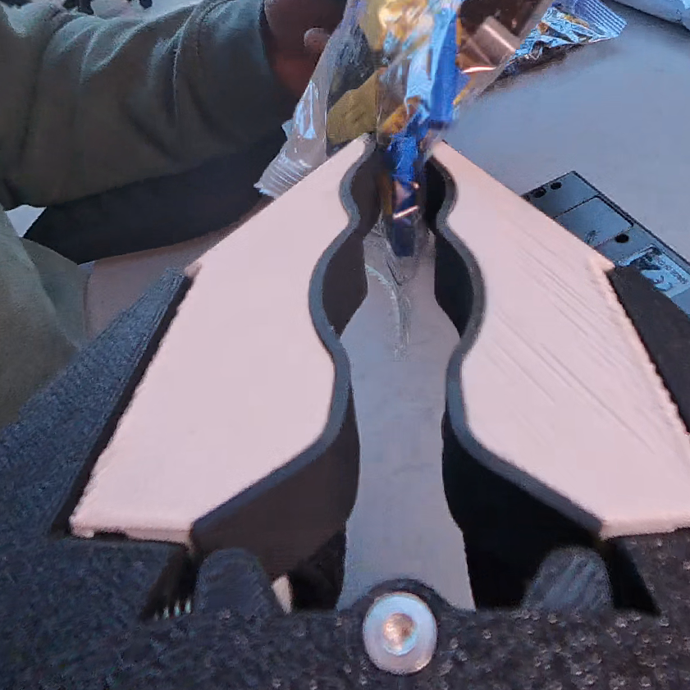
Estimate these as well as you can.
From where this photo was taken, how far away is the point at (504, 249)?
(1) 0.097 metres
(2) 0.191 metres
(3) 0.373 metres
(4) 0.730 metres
(1)
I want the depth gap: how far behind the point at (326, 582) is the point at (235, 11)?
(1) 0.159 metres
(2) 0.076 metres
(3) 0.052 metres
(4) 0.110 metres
(4)
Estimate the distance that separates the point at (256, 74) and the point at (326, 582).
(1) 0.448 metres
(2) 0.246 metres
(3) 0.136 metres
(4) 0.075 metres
(2)
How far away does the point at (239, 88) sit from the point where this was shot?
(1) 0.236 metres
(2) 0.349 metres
(2)
